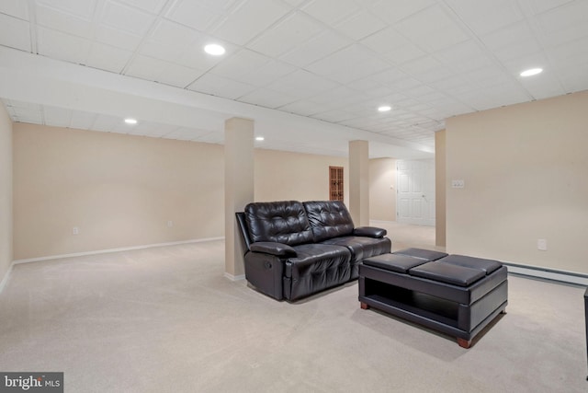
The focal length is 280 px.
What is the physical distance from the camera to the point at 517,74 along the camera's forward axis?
9.77ft

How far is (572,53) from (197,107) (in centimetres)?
380

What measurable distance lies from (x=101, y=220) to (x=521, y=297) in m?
6.66

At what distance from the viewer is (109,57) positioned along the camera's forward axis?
253 cm

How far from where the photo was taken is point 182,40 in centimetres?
226

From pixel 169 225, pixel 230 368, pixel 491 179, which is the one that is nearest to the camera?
pixel 230 368

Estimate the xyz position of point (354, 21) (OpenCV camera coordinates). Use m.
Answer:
(0.43, -1.26, 2.04)

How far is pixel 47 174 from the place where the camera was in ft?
16.2

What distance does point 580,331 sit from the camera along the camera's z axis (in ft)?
7.55

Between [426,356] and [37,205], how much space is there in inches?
242

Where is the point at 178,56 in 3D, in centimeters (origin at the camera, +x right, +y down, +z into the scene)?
(-104, -126, 254)

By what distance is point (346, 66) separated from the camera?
2.78 meters

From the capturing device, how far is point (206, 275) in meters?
3.96

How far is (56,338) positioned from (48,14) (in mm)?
2405

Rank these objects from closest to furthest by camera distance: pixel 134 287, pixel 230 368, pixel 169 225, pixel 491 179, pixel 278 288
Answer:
pixel 230 368, pixel 278 288, pixel 134 287, pixel 491 179, pixel 169 225

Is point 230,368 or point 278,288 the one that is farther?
point 278,288

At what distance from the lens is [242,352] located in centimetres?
205

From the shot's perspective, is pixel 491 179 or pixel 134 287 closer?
pixel 134 287

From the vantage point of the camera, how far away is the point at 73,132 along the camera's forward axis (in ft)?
17.0

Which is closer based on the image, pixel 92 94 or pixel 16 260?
pixel 92 94

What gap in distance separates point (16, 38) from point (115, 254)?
13.3ft

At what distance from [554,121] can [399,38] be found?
9.71ft

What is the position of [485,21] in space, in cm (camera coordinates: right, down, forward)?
(139, -127, 206)
